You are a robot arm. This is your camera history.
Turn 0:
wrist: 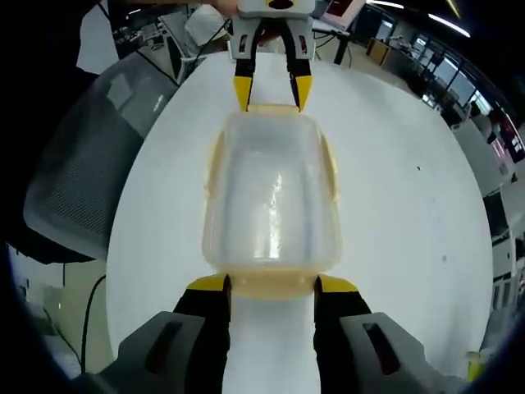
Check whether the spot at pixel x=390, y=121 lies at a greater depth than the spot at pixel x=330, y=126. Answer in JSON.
{"result": true}

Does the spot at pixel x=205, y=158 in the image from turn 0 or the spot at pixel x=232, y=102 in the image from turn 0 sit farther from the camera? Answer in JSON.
{"result": "spot at pixel x=232, y=102 in the image from turn 0"}

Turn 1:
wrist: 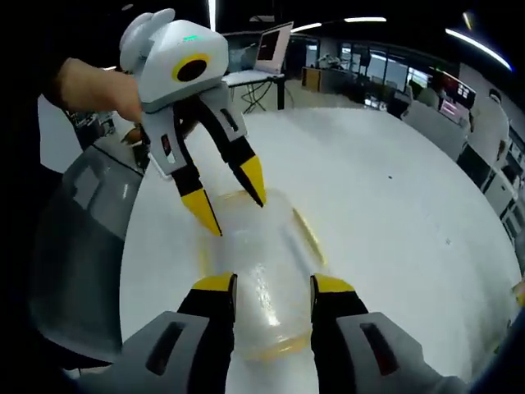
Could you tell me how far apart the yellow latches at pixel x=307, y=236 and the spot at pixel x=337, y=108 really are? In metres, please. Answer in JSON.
{"result_m": 0.720}

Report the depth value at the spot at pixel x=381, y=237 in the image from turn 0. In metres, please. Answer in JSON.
{"result_m": 0.212}

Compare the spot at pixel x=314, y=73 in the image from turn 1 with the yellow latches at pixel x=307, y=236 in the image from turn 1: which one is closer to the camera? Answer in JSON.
{"result": "yellow latches at pixel x=307, y=236 in the image from turn 1"}

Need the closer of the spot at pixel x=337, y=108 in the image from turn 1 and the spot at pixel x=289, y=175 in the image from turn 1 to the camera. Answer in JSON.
{"result": "spot at pixel x=289, y=175 in the image from turn 1"}

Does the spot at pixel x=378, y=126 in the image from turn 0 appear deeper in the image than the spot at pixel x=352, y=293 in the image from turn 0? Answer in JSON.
{"result": true}

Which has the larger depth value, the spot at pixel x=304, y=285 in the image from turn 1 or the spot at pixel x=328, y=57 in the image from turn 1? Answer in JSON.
{"result": "spot at pixel x=328, y=57 in the image from turn 1"}

